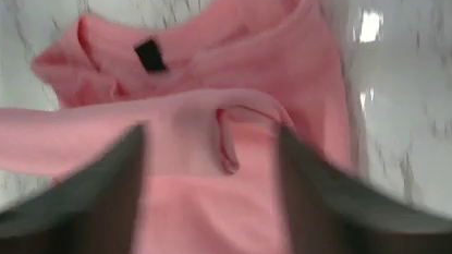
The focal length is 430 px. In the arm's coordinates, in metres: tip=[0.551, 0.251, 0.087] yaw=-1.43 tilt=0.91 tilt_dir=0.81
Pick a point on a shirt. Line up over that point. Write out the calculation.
Shirt: pixel (283, 52)
Going straight down, the gripper lands at: (278, 106)
Gap right in the picture ≈ 0.000 m
Gap up in the picture ≈ 0.022 m
Picture right, in the arm's axes = (cos(yaw), sin(yaw)) = (cos(-1.43), sin(-1.43)) = (0.140, -0.990)
Picture up, in the arm's axes = (-sin(yaw), cos(yaw)) = (0.990, 0.140)
Move = gap right · picture right + gap up · picture up = 0.000 · (0.140, -0.990) + 0.022 · (0.990, 0.140) = (0.022, 0.003) m
Target = tip + move = (0.551, 0.251) + (0.022, 0.003) = (0.573, 0.254) m
Length of the move = √(0.022² + 0.003²) = 0.022 m
Lined up before moving (within 0.02 m)? 0.022 ≥ 0.02, so no
